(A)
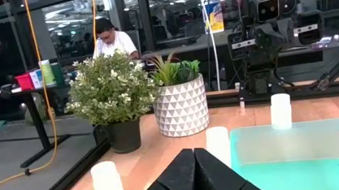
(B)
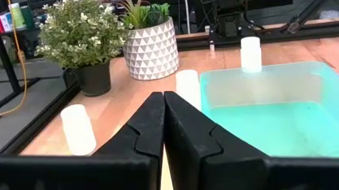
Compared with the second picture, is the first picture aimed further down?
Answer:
No
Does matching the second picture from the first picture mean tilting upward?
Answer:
No
